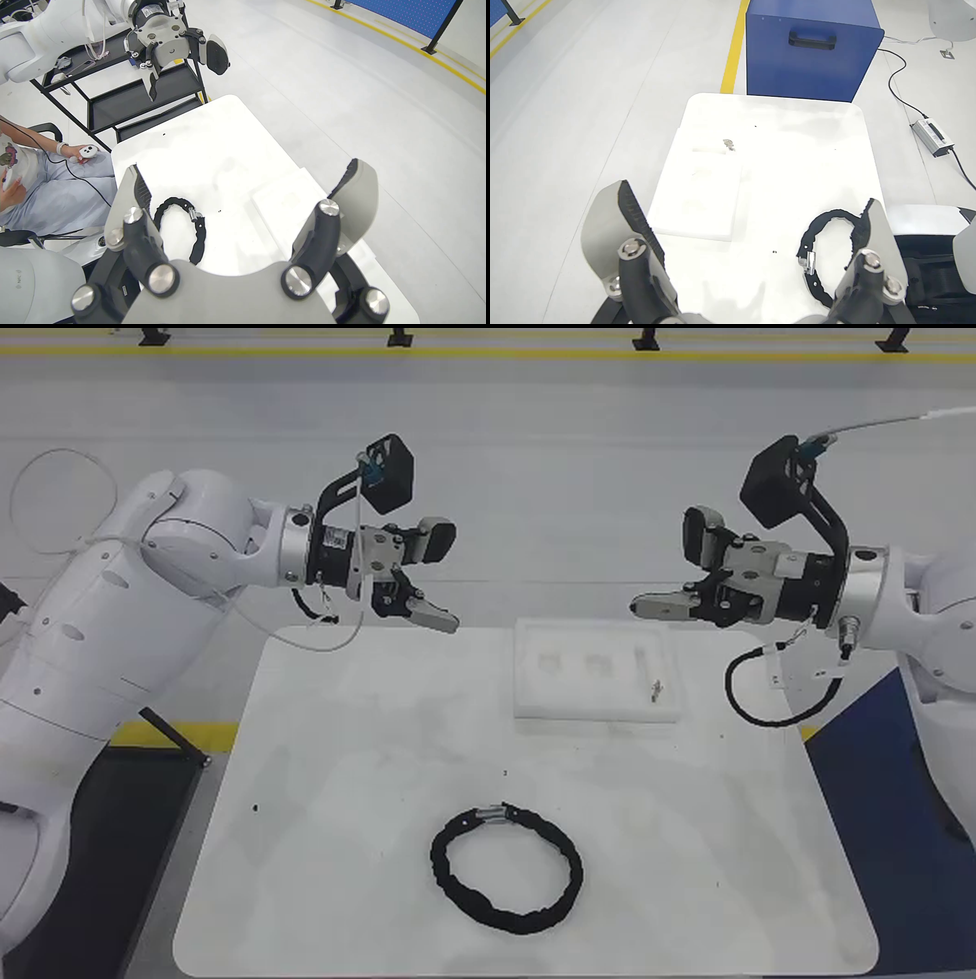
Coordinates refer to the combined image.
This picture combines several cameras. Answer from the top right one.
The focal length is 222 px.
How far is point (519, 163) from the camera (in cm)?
131.5
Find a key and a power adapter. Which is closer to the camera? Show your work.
Key: pixel (727, 143), depth ≈ 62.0 cm
Power adapter: pixel (933, 137), depth ≈ 142.4 cm
Compare the depths: 62.0 < 142.4
Closer: key
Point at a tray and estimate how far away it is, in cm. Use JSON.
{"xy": [696, 210], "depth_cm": 52.6}
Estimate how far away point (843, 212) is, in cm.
53.8
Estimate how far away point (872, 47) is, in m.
0.64
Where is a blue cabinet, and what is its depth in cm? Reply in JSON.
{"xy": [813, 43], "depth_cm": 63.8}
